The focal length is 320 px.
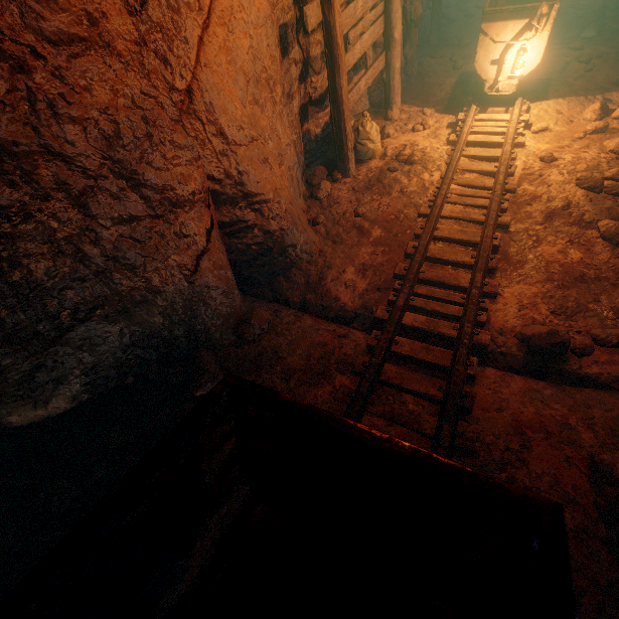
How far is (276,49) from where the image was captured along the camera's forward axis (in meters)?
4.01

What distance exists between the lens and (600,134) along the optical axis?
16.8 ft

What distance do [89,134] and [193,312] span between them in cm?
169

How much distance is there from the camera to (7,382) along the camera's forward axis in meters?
2.56

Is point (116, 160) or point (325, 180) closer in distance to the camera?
point (116, 160)

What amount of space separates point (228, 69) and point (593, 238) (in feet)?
15.2

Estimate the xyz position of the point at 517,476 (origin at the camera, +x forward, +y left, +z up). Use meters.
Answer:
(2.29, -1.49, -1.19)

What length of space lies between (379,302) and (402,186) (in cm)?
230

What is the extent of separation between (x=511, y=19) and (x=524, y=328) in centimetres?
502

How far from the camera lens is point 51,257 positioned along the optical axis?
2528 millimetres

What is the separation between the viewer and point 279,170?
4.36 metres

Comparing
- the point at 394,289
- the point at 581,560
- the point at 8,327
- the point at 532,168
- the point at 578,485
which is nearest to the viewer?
the point at 581,560

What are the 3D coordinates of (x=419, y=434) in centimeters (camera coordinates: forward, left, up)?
(262, -90, -102)

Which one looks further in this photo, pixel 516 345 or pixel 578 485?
pixel 516 345

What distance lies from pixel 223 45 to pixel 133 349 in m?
3.10

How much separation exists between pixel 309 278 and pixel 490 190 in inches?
119

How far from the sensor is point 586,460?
2.38 metres

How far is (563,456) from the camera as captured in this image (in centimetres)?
238

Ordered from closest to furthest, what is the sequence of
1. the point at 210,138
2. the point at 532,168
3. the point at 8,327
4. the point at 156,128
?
1. the point at 8,327
2. the point at 156,128
3. the point at 210,138
4. the point at 532,168

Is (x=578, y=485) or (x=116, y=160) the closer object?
(x=578, y=485)

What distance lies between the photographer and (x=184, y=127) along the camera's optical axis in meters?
2.95

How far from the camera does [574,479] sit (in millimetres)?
2261

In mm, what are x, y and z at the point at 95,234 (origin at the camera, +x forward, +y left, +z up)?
(2674, 1773, 625)
